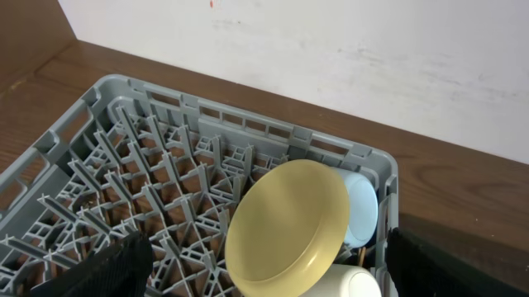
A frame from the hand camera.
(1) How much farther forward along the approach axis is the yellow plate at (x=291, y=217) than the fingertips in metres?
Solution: ~0.167 m
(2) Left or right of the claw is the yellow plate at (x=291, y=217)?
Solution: Right
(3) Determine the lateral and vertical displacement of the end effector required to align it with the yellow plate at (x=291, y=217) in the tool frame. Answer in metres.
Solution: Right: 0.029 m, down: 0.130 m
